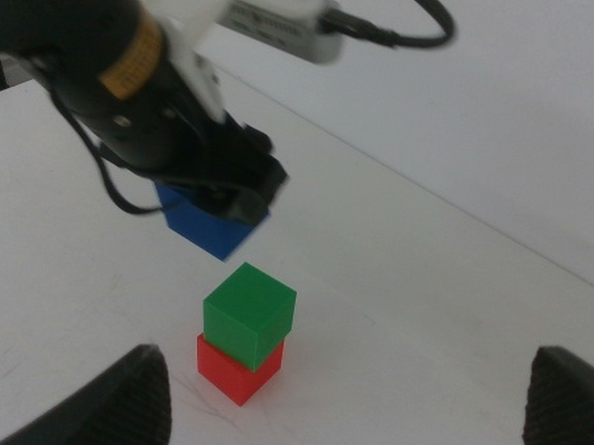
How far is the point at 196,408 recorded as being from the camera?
48.0 cm

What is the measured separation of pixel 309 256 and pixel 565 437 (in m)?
0.514

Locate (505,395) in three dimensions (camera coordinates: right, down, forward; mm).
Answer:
(186, 155, 524)

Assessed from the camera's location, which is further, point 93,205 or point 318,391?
point 93,205

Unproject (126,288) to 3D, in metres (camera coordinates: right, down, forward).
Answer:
(-0.158, 0.061, 0.561)

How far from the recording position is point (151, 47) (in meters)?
0.253

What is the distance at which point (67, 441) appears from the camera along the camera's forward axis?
0.262 ft

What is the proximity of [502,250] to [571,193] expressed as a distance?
0.315 feet

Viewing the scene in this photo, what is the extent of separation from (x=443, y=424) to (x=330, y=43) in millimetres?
347

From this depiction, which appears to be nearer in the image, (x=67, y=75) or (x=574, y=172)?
(x=67, y=75)

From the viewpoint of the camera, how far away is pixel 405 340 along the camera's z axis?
21.78 inches

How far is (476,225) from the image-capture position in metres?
0.679

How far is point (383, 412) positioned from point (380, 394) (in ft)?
0.055

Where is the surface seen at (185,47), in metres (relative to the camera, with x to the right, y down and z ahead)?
(-0.050, -0.078, 0.270)

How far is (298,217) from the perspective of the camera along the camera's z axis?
654mm

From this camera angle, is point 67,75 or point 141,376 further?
point 67,75

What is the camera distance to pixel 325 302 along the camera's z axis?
573 mm

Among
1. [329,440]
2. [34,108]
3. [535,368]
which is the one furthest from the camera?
[34,108]

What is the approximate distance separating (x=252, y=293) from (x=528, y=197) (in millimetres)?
353

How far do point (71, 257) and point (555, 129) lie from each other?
487 millimetres

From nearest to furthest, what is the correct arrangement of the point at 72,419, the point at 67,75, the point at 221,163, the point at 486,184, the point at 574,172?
the point at 72,419 < the point at 67,75 < the point at 221,163 < the point at 574,172 < the point at 486,184

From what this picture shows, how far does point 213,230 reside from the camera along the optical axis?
370 millimetres

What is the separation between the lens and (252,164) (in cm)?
31.3
